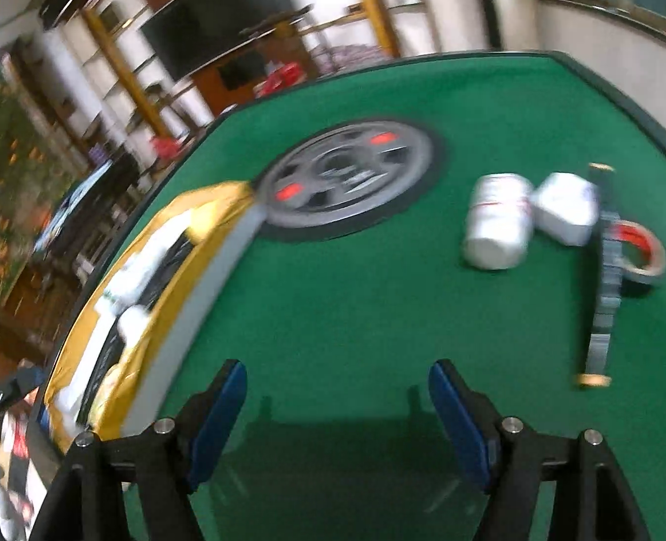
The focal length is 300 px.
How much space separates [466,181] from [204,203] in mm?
268

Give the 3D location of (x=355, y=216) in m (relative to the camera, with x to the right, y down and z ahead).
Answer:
(0.019, -0.047, 0.258)

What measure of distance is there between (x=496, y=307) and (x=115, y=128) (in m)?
3.61

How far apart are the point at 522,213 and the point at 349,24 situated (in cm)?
225.5

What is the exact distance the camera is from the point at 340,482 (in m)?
0.13

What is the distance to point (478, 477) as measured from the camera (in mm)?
58

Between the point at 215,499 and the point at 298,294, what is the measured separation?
160 mm

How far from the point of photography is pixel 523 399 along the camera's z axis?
127 mm

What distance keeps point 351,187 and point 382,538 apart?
0.28 meters

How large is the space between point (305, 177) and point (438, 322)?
0.23 meters

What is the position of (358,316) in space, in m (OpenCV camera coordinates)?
(0.016, 0.030, 0.196)

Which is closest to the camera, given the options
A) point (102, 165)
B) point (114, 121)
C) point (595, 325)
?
point (595, 325)

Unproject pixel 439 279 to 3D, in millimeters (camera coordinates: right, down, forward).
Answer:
(70, 6, 192)

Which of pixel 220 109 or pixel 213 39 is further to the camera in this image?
pixel 220 109

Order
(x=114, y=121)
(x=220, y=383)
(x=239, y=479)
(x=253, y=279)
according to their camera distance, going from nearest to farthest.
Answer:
1. (x=220, y=383)
2. (x=239, y=479)
3. (x=253, y=279)
4. (x=114, y=121)

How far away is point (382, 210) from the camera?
25.2 cm

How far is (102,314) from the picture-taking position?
11.70 inches

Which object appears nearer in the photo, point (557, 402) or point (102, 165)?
point (557, 402)

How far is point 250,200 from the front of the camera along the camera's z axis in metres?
0.28

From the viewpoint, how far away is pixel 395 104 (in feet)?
1.29

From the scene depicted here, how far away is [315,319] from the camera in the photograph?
0.21 metres

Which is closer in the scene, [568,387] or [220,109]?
[568,387]

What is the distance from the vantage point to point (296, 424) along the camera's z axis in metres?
0.16
